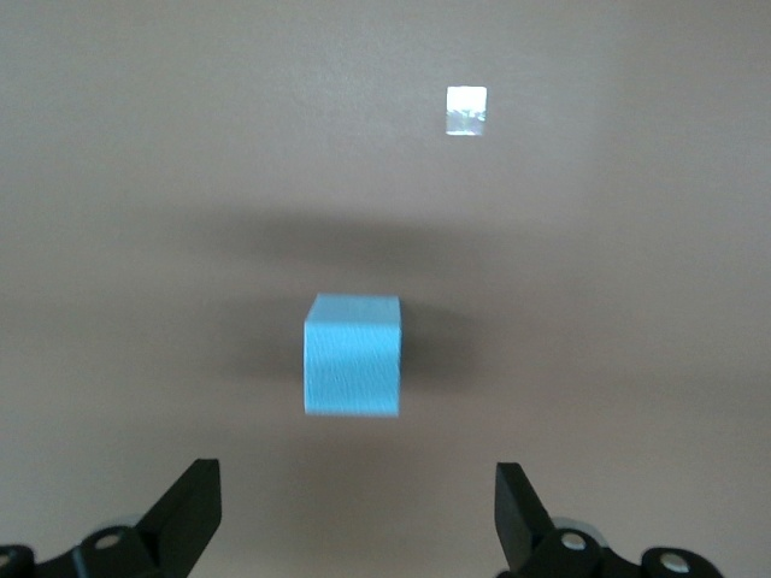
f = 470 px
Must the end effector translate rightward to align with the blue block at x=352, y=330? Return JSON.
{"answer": false}

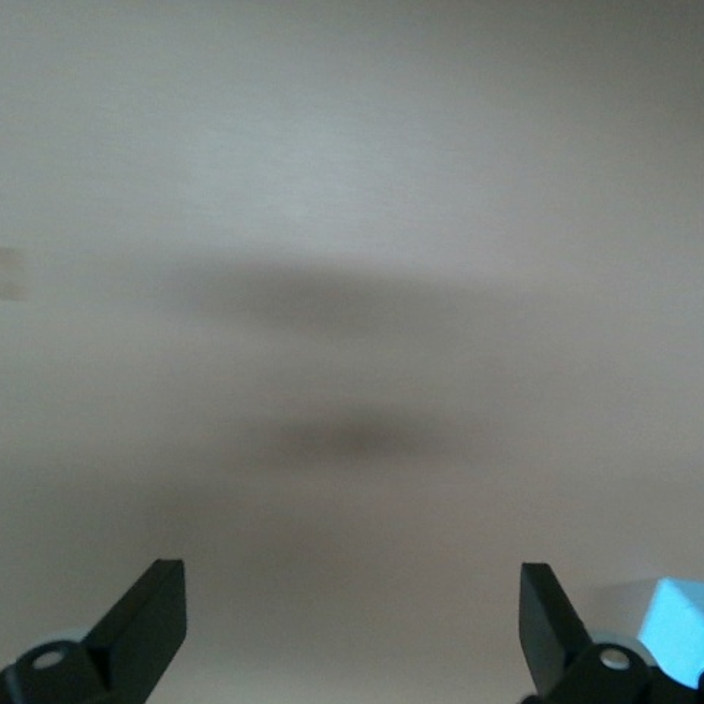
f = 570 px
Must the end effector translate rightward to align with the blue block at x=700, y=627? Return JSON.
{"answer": true}

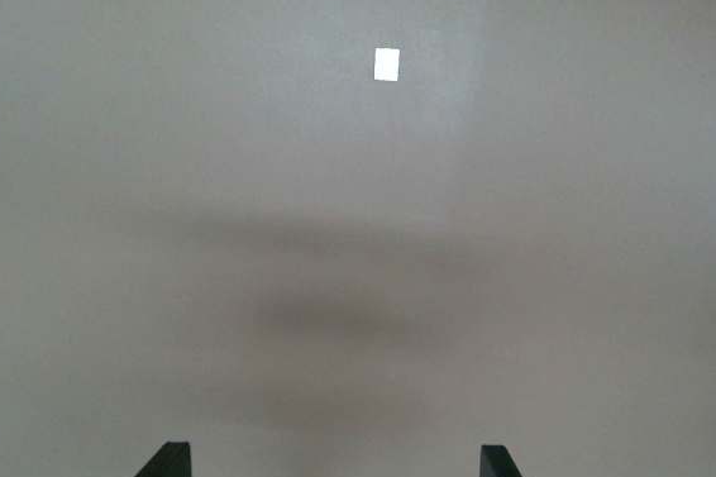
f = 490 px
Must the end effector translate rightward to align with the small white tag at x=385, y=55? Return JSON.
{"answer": true}

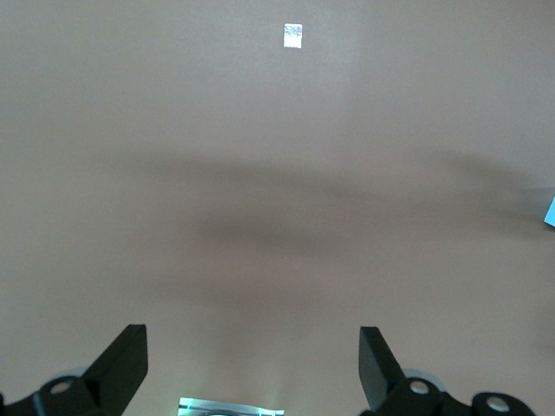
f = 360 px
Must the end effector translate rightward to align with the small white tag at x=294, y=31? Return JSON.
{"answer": true}

